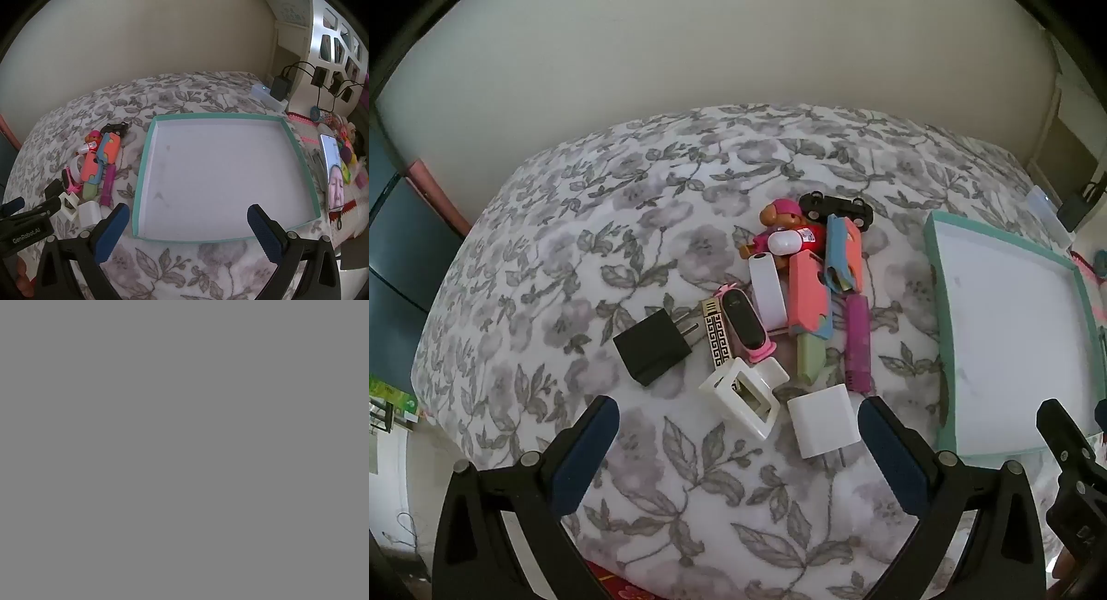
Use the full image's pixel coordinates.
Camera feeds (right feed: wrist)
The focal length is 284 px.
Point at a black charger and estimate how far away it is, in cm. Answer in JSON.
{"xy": [652, 353], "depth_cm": 21.1}
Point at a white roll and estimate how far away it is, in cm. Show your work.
Pixel: (768, 291)
Edge pixels: (758, 255), (775, 328)
Apparent span = sqrt((775 - 758)^2 + (328 - 255)^2) = 75 px
Actual span ≈ 5.7 cm
Distance from the camera = focal length * actual span / apparent span = 284 * 5.7 / 75 = 21.6 cm
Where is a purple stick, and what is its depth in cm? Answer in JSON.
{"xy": [858, 342], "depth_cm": 20.7}
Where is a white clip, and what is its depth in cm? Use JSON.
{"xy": [741, 404], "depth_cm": 17.2}
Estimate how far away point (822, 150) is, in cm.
31.9
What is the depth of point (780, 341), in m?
0.228
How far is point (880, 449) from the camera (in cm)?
8.0
